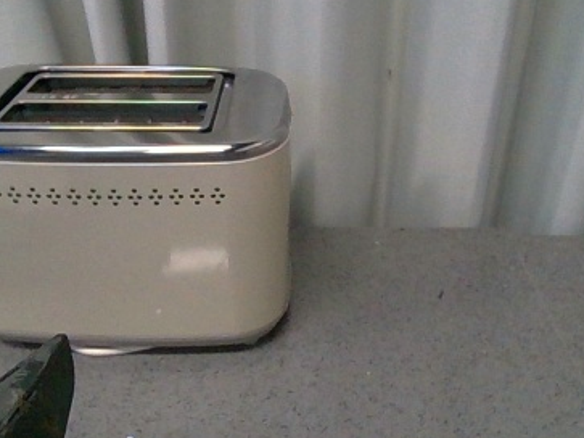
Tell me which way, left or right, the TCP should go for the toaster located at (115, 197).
left

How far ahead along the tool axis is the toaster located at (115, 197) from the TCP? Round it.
around 0.29m

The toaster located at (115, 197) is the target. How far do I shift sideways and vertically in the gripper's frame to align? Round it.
left: 0.11m / down: 0.13m

